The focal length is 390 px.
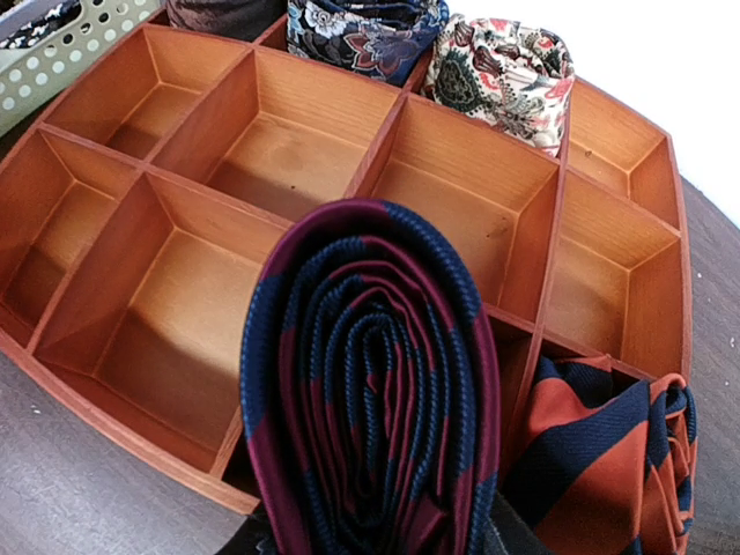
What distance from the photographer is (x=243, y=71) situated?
17.7 centimetres

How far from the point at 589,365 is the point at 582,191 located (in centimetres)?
9.3

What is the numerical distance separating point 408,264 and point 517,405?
7.6 cm

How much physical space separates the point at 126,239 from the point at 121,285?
0.022m

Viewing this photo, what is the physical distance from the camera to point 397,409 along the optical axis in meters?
0.080

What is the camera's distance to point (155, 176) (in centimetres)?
14.1

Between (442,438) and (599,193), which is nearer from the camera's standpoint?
(442,438)

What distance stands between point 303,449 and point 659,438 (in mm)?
103

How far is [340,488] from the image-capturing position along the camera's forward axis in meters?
0.077

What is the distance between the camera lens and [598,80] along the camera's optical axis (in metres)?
0.277

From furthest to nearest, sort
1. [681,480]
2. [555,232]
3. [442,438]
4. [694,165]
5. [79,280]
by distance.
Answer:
1. [694,165]
2. [555,232]
3. [79,280]
4. [681,480]
5. [442,438]

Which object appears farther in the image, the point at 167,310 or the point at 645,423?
the point at 167,310

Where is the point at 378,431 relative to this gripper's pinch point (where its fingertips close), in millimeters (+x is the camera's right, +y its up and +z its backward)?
(-1, 20, 10)

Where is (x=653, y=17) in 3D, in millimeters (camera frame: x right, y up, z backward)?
(218, 201, -207)

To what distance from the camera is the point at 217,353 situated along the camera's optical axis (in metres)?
0.162

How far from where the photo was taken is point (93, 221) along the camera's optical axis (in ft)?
0.565

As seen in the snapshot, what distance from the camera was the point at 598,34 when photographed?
9.65 inches

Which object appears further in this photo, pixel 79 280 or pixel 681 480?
pixel 79 280

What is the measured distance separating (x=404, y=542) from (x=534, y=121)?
188mm

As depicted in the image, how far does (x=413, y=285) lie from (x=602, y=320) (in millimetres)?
162

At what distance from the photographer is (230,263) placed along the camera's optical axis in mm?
179

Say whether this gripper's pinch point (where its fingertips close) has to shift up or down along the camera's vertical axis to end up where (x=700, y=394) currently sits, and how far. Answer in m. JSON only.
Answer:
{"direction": "down", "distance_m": 0.024}

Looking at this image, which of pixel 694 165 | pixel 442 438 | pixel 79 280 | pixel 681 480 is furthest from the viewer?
pixel 694 165

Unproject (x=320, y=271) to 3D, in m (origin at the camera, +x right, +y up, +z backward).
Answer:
(-0.011, 0.001, -0.083)

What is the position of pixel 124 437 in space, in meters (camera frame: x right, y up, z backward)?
(-0.083, -0.054, -0.104)

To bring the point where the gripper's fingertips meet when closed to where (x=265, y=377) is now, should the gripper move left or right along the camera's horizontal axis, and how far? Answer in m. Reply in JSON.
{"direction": "left", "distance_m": 0.023}

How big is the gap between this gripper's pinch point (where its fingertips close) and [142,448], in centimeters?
7.8
